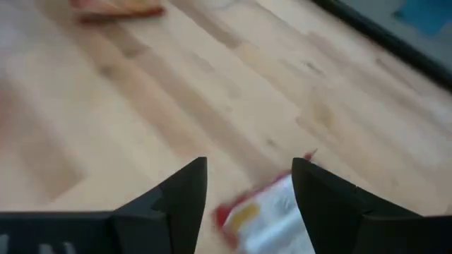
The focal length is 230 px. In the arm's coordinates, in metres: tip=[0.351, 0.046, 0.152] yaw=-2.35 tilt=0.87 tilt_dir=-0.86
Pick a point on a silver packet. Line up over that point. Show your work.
Silver packet: at (272, 216)
Going straight down, the gripper lands at: (222, 217)
Offset right in the image ≈ 0.042 m
Offset up in the image ≈ -0.005 m
Image right, in the arm's axes = (cos(yaw), sin(yaw)) = (cos(-2.35), sin(-2.35)) = (-0.703, -0.711)
Image up, in the arm's axes = (-sin(yaw), cos(yaw)) = (0.711, -0.703)
Move = offset right · image right + offset up · image up = 0.042 · (-0.703, -0.711) + (-0.005) · (0.711, -0.703) = (-0.033, -0.026) m
Target = tip + move = (0.351, 0.046) + (-0.033, -0.026) = (0.318, 0.020) m
Length of the move = √((-0.033)² + (-0.026)²) = 0.042 m
Already lined up (within 0.02 m)? 0.042 ≥ 0.02, so no
